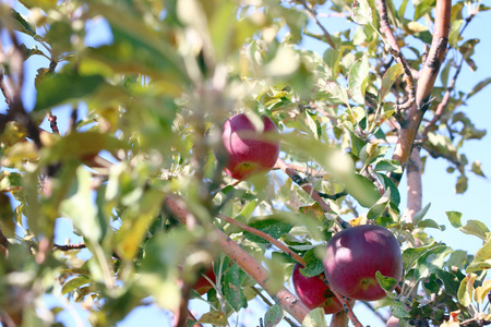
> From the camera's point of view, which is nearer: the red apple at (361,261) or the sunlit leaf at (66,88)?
The sunlit leaf
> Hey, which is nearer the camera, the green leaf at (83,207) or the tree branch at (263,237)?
The green leaf
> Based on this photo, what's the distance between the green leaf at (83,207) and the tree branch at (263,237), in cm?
28.1 cm
